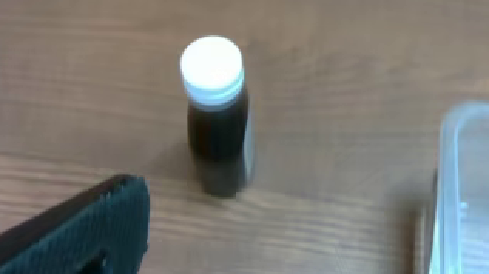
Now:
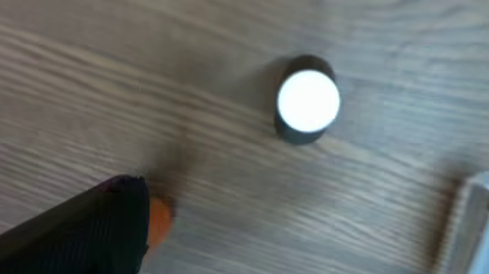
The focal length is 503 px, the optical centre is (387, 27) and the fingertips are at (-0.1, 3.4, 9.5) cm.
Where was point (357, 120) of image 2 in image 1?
[290, 171]
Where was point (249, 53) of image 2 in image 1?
[169, 128]
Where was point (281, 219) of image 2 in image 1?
out of view
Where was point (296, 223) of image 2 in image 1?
out of view
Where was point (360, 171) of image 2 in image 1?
[303, 222]
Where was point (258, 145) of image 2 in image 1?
[184, 214]
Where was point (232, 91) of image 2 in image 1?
[154, 166]
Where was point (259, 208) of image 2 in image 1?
out of view
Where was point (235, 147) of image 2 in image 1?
[157, 220]
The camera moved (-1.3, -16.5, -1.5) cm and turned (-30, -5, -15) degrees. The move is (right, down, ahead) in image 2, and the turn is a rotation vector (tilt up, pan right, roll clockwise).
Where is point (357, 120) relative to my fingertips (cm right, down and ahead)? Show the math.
Match in image 1: (290, 171)
Lens distortion: small
With the camera's turn undone = (290, 171) rotated by (30, 5, 15) degrees = (337, -120)
Disparity in y = -120 - 120 = -240 px
Pixels from centre = -120 - 27 = -147 px
Depth = (focal length * move down - pixels from centre * move ahead) / disparity = (503 * (-16.5) - (-147) * (-1.5)) / (-240) = (-8299.5 - 220.5) / (-240) = -8520 / (-240) = 35.5 cm
Right of the camera = (x - centre x) * depth / focal length = (357 - 387) * 35.5 / 503 = -2.1 cm
Down from the camera = (y - centre y) * depth / focal length = (120 - 27) * 35.5 / 503 = 6.6 cm
Offset = (right, down, depth) - fingertips = (-2.1, 6.6, 35.5) - (-0.1, 3.4, 9.5) = (-2.0, 3.2, 26.0) cm
Between the fingers? no
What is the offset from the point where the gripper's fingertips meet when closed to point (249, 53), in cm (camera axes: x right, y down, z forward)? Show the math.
Match in image 1: (169, 128)
Lens distortion: small
With the camera's turn undone = (169, 128) rotated by (30, 5, 15) degrees = (225, -197)
Disparity in y = -197 - 53 = -250 px
Pixels from centre = -197 - 27 = -224 px
Depth = (focal length * move down - pixels from centre * move ahead) / disparity = (503 * (-16.5) - (-224) * (-1.5)) / (-250) = (-8299.5 - 336) / (-250) = -8635.5 / (-250) = 34.5 cm
Right of the camera = (x - centre x) * depth / focal length = (249 - 387) * 34.5 / 503 = -9.5 cm
Down from the camera = (y - centre y) * depth / focal length = (53 - 27) * 34.5 / 503 = 1.8 cm
Offset = (right, down, depth) - fingertips = (-9.5, 1.8, 34.5) - (-0.1, 3.4, 9.5) = (-9.4, -1.6, 25.0) cm
Between the fingers? no
